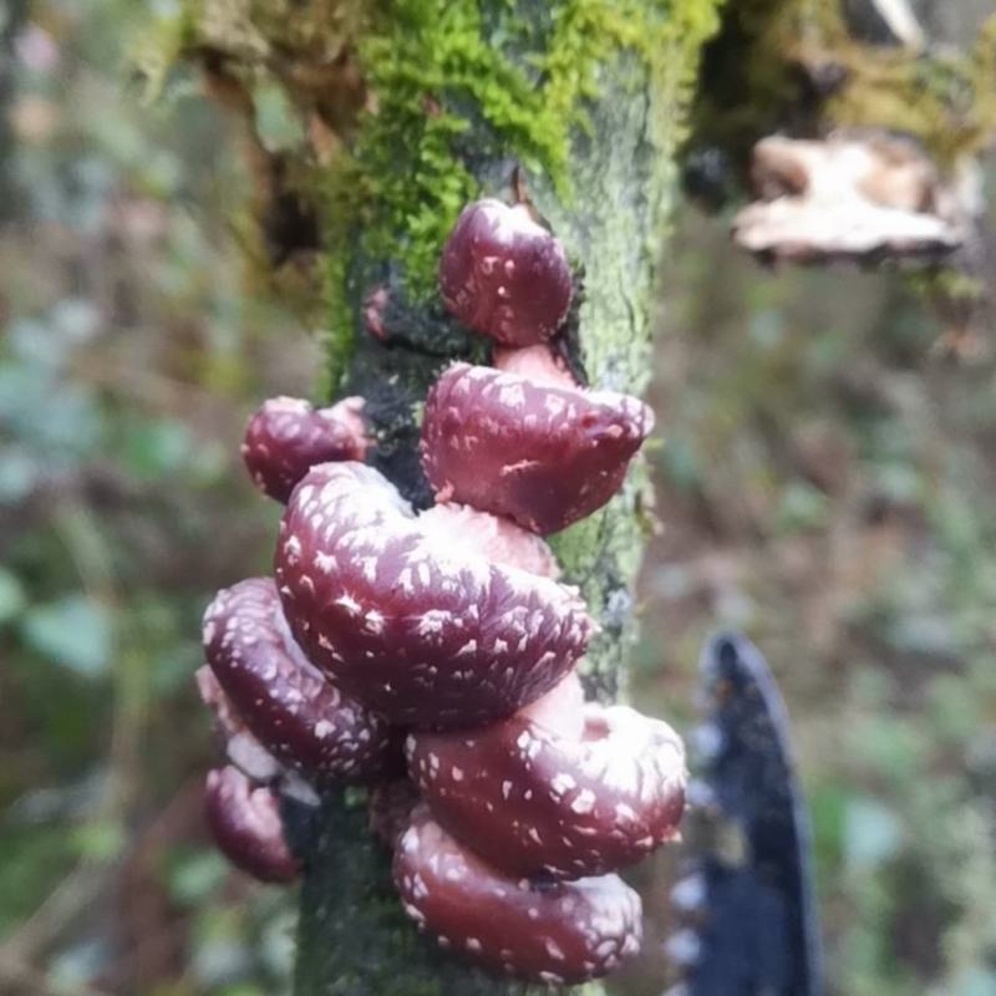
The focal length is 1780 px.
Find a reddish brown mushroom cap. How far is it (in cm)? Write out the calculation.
Location: (417, 608)
Edges: (280, 528), (549, 687)
Size in pixels = √((549 - 280)² + (687 - 528)²) = 312 px
Actual size ≈ 4.1 cm
Distance from the camera = focal length × actual size / size in pixels = 1780 × 4.1 / 312 = 23.4 cm
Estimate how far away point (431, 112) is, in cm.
27.6
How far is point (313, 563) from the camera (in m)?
0.234
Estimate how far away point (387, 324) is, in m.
0.277
